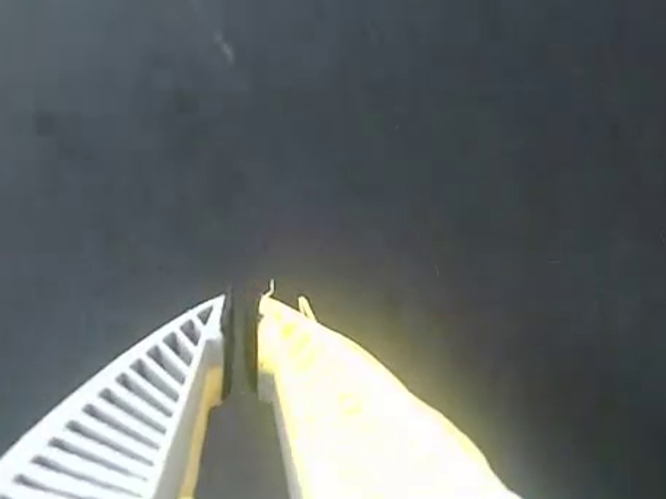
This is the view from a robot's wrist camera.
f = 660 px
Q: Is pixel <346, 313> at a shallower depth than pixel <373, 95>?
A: Yes
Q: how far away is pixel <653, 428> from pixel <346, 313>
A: Around 100 millimetres.
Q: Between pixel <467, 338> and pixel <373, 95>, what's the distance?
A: About 118 millimetres, straight-line.
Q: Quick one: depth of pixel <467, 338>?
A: Somewhere near 226 millimetres.
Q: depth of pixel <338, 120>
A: Maybe 285 millimetres.
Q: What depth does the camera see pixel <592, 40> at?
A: About 278 millimetres.
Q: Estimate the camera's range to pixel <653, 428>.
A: Around 202 millimetres.
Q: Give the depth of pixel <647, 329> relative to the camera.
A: 215 millimetres, roughly.
